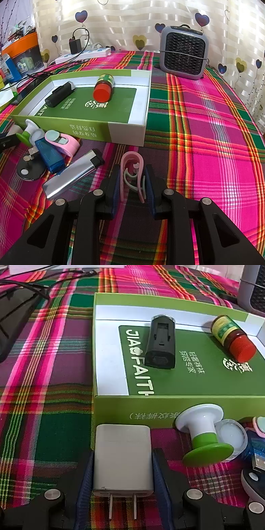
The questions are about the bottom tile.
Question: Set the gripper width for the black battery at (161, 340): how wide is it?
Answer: 24 mm.

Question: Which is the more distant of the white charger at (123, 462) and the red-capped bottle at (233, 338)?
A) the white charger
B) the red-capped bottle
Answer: B) the red-capped bottle

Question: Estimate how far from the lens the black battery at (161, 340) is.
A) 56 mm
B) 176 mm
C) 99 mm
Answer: B) 176 mm

